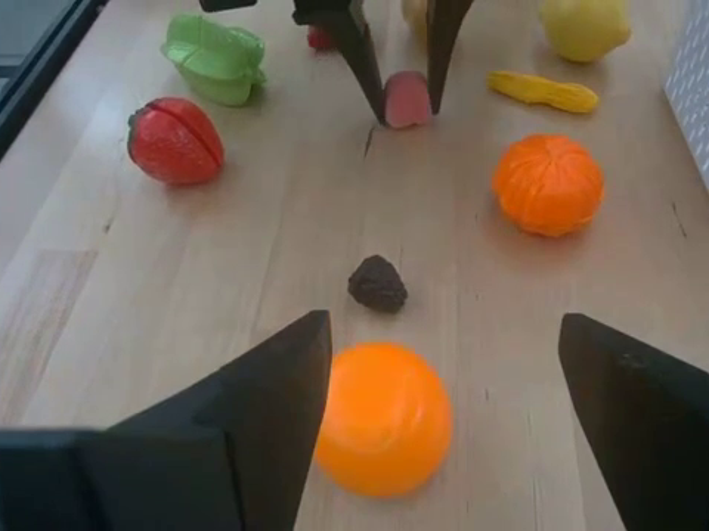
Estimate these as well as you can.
(1) Which side would I find the strawberry at x=173, y=140 on relative to my fingers, left or right?
Solution: left
(2) Which direction along the image's vertical axis must the gripper shift to point at the strawberry at x=173, y=140?
Solution: up
(3) How far ahead, along the approach direction, is the strawberry at x=173, y=140 from the gripper fingers? Measure in inches.
Solution: 6.2 in
